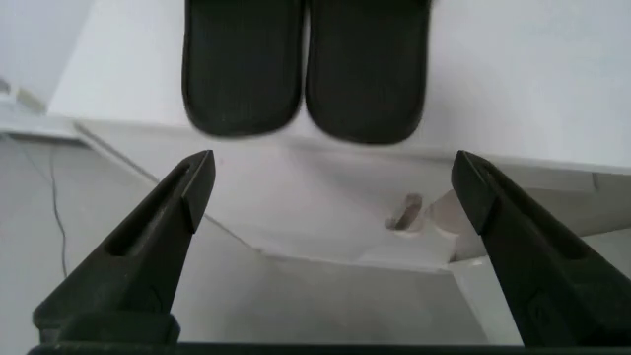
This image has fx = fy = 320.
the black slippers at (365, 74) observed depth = 218 millimeters
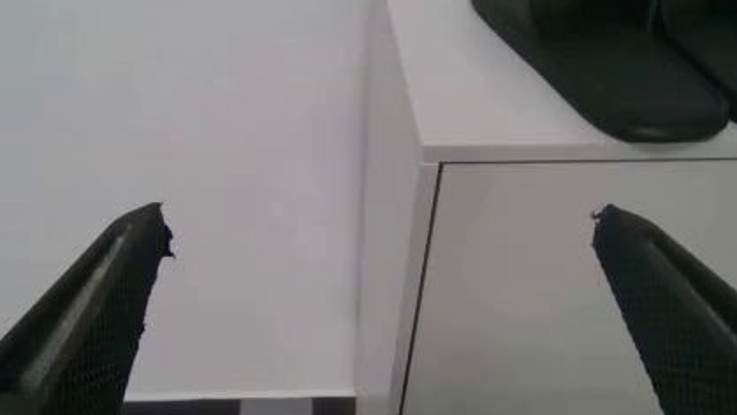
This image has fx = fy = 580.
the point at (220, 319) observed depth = 642 millimeters
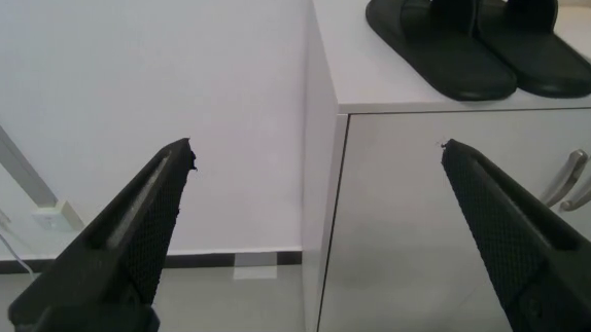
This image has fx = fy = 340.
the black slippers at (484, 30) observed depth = 269 millimeters
